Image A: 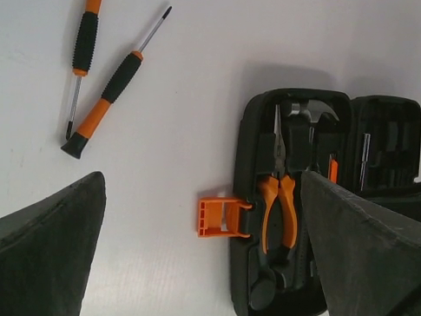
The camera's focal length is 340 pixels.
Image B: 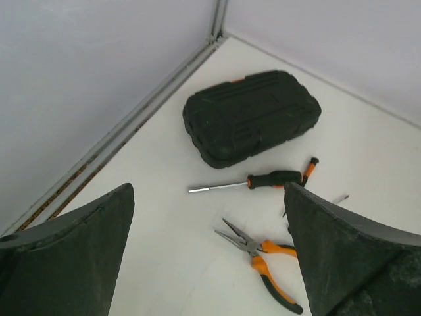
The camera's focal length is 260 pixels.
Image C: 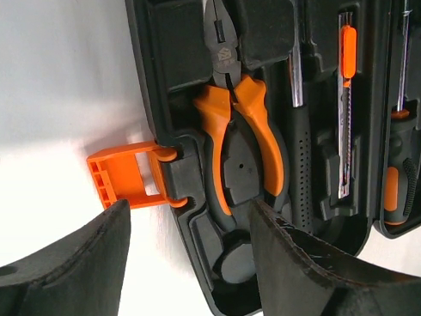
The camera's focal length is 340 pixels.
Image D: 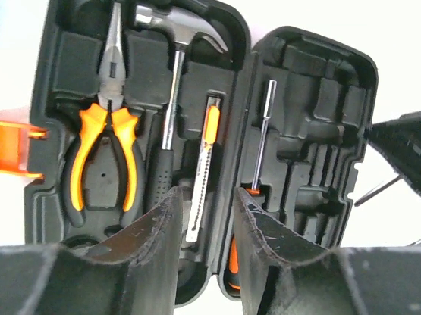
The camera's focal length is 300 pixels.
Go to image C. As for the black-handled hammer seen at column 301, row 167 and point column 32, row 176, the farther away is the black-handled hammer seen at column 301, row 167.
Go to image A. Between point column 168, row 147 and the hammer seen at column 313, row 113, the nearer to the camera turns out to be point column 168, row 147.
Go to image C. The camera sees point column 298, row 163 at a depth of 220 millimeters.
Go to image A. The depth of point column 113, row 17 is 255 millimeters.
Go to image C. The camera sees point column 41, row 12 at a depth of 150 millimeters.
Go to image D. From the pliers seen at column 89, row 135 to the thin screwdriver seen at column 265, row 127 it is 145 millimeters.
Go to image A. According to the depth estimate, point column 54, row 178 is 252 millimeters from the camera.
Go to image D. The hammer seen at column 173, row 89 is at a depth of 223 millimeters.
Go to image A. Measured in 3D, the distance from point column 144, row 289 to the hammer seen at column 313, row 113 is 239 millimeters.
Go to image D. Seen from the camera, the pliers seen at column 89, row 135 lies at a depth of 203 millimeters.
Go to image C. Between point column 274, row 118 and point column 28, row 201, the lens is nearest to point column 28, row 201.
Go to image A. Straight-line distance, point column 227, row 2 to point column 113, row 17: 112 millimeters.
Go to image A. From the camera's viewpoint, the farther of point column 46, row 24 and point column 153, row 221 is point column 153, row 221.
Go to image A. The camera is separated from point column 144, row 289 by 306 millimeters.
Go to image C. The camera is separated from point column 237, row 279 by 229 millimeters.
